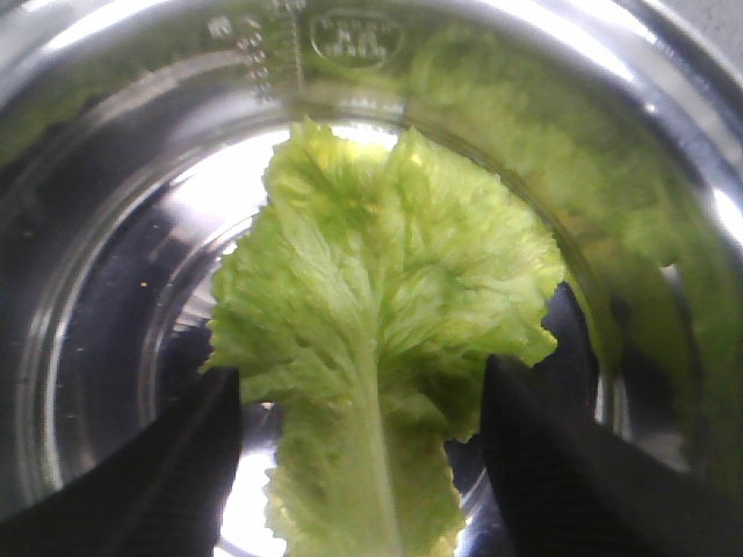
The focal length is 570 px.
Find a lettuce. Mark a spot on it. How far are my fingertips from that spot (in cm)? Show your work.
Where the fingertips would meet: at (359, 395), depth ≈ 12.0 cm
Lettuce: at (388, 267), depth ≈ 12.9 cm
Ahead = object depth - fingertip depth = 12.9 - 12.0 = 0.9 cm
Right of the fingertips ≈ 0.6 cm
Down from the fingertips ≈ -2.7 cm
Straight-line distance = sqrt(ahead^2 + right^2 + down^2) = sqrt(0.9^2 + 0.6^2 + (-2.7)^2) = 2.9 cm
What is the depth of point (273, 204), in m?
0.132
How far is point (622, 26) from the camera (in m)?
0.143
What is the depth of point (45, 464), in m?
0.187
